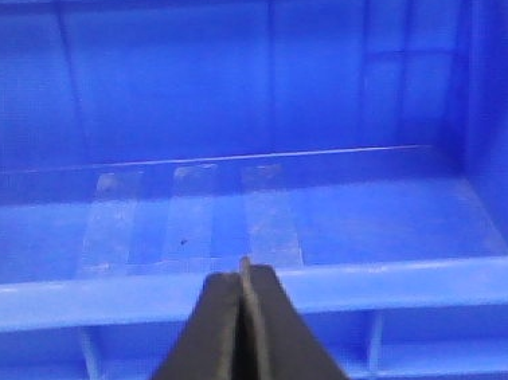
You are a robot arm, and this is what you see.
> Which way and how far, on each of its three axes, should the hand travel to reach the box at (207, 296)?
Left by 0.2 inches, then up by 0.5 inches, then back by 0.5 inches
